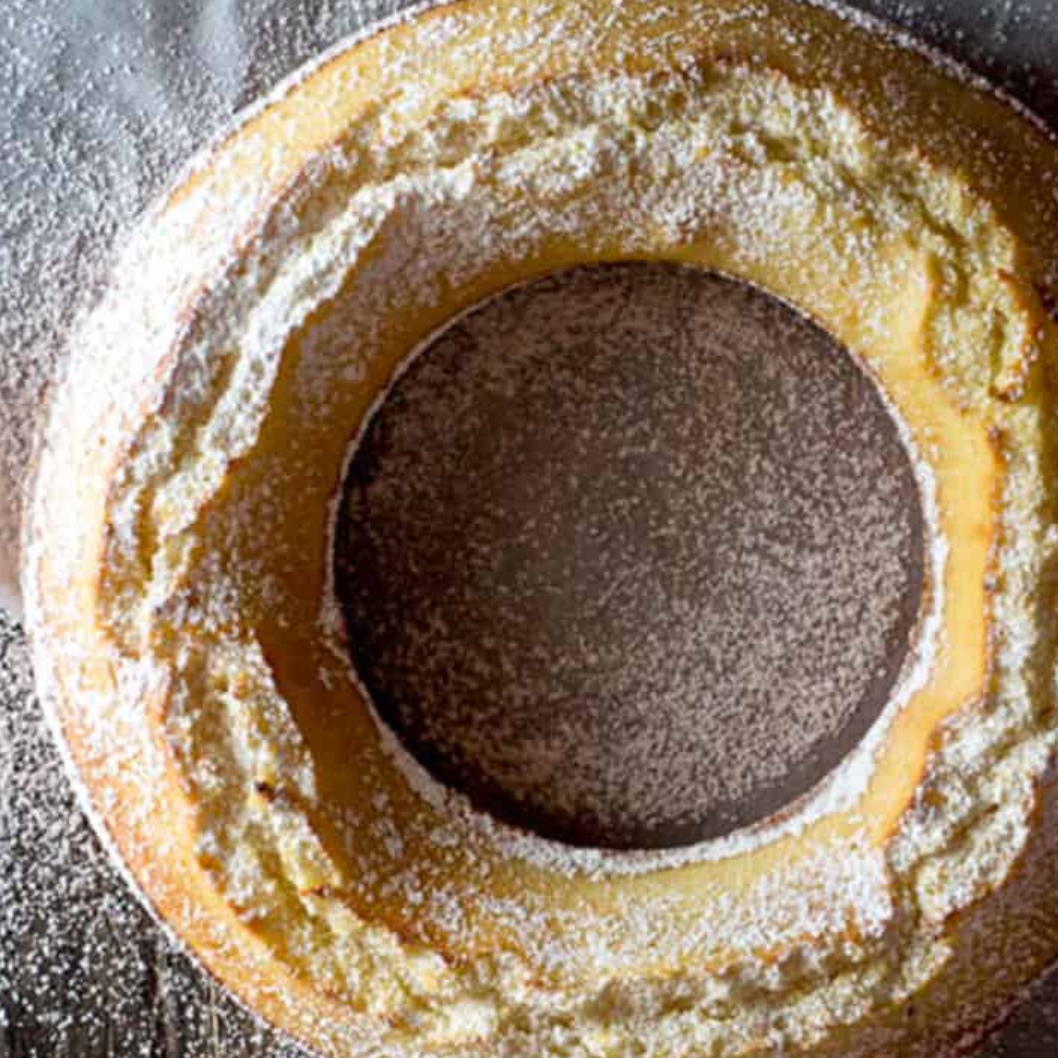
For the cake center hole, the width is 12.4 cm.
Along the camera's viewing axis, the ring cake is 72.9 cm out.
